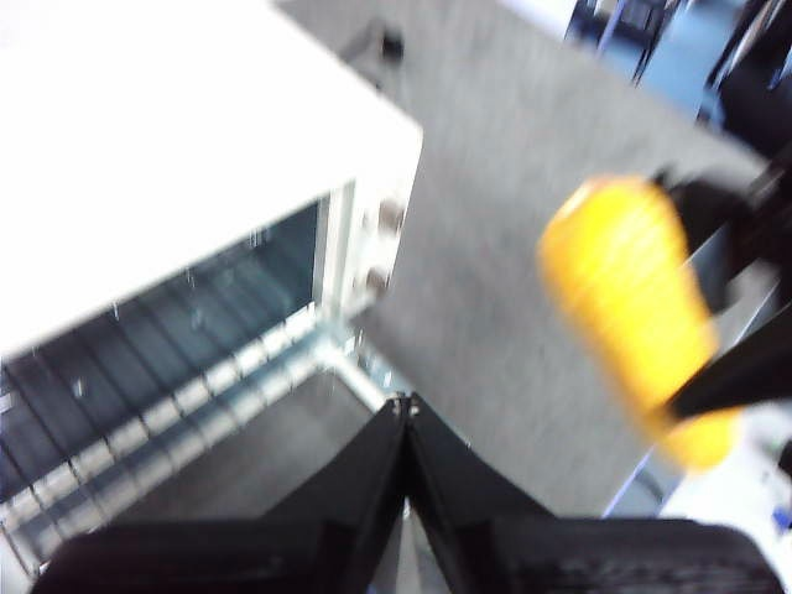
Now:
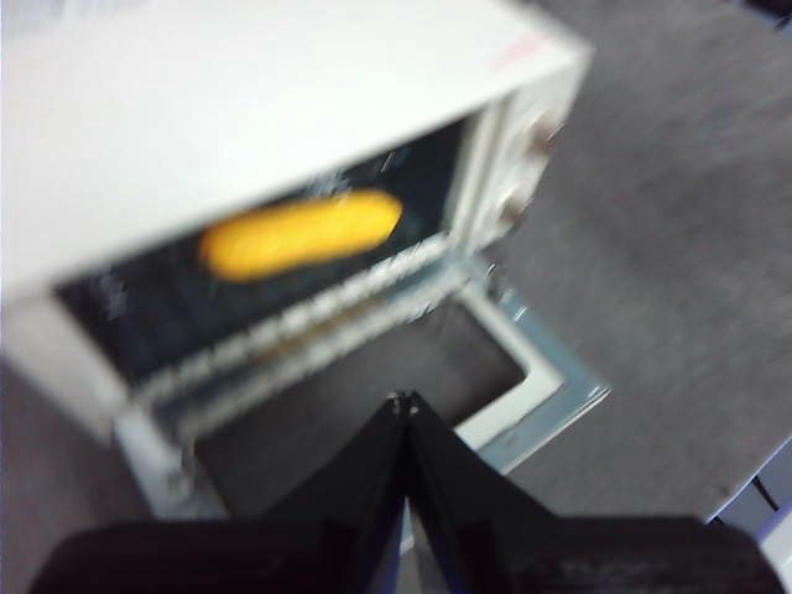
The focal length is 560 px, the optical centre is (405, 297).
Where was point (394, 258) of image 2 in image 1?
[264, 336]
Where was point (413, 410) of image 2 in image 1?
on the gripper
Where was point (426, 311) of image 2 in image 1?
[302, 379]
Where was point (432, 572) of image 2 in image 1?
on the gripper
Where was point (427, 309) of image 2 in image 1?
[303, 377]
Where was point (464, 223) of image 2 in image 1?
[328, 294]
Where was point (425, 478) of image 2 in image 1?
on the gripper
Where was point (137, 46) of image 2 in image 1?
out of view
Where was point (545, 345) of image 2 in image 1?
hidden
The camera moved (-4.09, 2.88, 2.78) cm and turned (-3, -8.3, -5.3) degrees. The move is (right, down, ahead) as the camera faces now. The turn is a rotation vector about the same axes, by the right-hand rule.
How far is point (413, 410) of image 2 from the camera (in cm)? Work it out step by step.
Match in image 1: it moves with the camera, so can't triangulate
Depth by eye ≈ 11.9 cm
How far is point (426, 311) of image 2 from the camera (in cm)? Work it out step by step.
Match in image 1: (302, 379)
Lens distortion: small
With the camera's turn undone = (302, 379) rotated by (3, 8.3, 5.3) degrees = (379, 342)
Parallax in x = 379 - 426 = -47 px
Pixels from centre = 379 - 405 = -26 px
Depth = (focal length * move right - pixels from centre * move ahead) / parallax = (560 * (-4.09) - (-26) * 2.78) / (-47) = (-2290.4 - (-72.28)) / (-47) = -2218.12 / (-47) = 47.2 cm
